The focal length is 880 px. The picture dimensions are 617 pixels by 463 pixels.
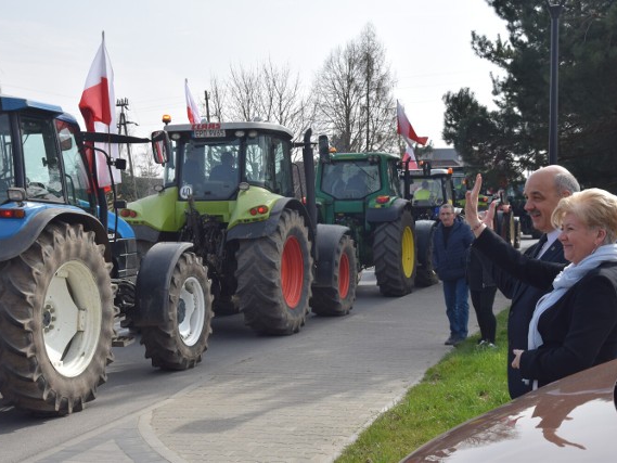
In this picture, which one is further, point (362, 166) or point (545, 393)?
point (362, 166)

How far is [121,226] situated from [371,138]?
105 feet

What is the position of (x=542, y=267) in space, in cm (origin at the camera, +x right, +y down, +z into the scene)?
(107, 16, 401)

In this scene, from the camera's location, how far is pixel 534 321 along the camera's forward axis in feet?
11.8

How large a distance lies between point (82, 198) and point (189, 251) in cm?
211

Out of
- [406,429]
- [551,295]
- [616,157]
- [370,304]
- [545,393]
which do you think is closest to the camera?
[545,393]

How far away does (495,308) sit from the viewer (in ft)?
43.7

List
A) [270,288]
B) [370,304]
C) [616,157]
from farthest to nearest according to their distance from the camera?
[616,157] > [370,304] > [270,288]

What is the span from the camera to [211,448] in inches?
228

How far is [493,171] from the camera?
21673 millimetres

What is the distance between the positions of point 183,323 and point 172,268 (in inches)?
29.1

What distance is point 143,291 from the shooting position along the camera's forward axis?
8206 mm

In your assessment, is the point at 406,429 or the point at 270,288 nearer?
the point at 406,429

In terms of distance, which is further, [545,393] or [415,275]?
[415,275]

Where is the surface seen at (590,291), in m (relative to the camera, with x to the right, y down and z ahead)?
(1.08, 0.23, 3.36)

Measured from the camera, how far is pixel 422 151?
47.6 m

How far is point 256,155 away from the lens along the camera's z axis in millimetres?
11114

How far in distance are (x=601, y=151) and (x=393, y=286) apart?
25.0ft

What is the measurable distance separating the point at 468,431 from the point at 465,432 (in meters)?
0.01

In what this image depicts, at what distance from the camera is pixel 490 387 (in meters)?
7.19

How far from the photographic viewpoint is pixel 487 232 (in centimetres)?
423

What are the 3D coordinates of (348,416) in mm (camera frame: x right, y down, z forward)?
(298, 1376, 6533)

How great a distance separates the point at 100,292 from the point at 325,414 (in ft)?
7.05
